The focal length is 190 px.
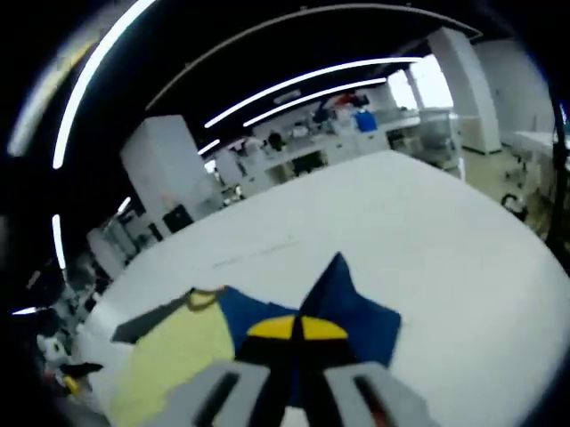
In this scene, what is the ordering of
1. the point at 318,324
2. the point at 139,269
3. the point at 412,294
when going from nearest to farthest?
the point at 318,324, the point at 412,294, the point at 139,269

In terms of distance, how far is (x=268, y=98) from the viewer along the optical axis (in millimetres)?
4787

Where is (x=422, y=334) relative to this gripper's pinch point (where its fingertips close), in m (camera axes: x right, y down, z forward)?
(0.130, 0.059, 0.016)

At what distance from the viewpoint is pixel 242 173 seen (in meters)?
2.424

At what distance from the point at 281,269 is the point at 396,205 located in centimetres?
28.8

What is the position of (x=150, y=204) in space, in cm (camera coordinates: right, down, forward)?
(-239.1, -43.3, 244.4)

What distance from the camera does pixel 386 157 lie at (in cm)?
73.7

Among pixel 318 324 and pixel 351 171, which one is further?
pixel 351 171

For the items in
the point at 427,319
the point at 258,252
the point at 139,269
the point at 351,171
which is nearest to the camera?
the point at 427,319

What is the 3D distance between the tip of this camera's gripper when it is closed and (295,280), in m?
0.191

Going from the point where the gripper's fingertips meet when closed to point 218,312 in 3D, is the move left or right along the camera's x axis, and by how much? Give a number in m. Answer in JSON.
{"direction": "left", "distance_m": 0.152}

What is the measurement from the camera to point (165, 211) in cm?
248.4

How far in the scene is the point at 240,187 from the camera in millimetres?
2368

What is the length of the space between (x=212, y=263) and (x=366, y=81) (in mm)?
7038

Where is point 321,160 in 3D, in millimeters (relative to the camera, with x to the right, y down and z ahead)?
(484, -1223, 3107)

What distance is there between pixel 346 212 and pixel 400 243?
188 millimetres

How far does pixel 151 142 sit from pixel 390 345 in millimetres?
3288

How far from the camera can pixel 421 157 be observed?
169.4cm

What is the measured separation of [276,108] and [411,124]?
4634mm

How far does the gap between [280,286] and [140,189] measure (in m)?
3.394

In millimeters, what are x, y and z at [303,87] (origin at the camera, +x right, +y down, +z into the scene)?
(308, -4552, 4687)

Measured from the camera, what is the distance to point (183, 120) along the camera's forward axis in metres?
2.667

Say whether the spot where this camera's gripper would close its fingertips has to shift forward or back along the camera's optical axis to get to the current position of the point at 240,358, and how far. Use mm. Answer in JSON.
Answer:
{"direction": "back", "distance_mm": 64}

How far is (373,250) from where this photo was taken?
297 mm

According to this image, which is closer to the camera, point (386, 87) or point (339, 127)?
point (339, 127)

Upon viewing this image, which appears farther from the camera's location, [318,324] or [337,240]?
[337,240]

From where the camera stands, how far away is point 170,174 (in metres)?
2.286
